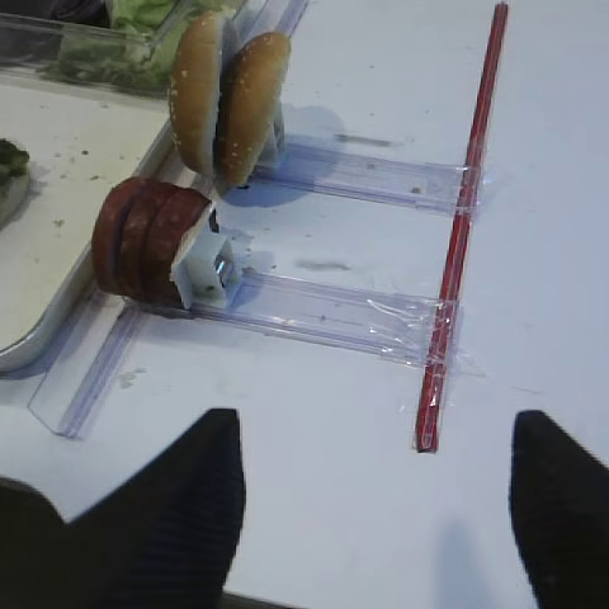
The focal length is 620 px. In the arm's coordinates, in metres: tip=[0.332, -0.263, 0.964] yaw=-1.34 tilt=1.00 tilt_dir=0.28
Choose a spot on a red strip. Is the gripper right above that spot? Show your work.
Red strip: pixel (426, 440)
Where the gripper would land: (399, 602)
Gap right in the picture ≈ 0.014 m
Gap up in the picture ≈ 0.069 m
Picture right, in the arm's axes = (cos(yaw), sin(yaw)) = (cos(-1.34), sin(-1.34)) = (0.229, -0.973)
Picture up, in the arm's axes = (-sin(yaw), cos(yaw)) = (0.973, 0.229)
Move = gap right × picture right + gap up × picture up = 0.014 × (0.229, -0.973) + 0.069 × (0.973, 0.229) = (0.070, 0.002) m
Goal = tip + move = (0.332, -0.263) + (0.070, 0.002) = (0.402, -0.261) m
Length of the move = √(0.070² + 0.002²) = 0.070 m
Lined up (within 0.02 m)? 0.070 ≥ 0.02, so no
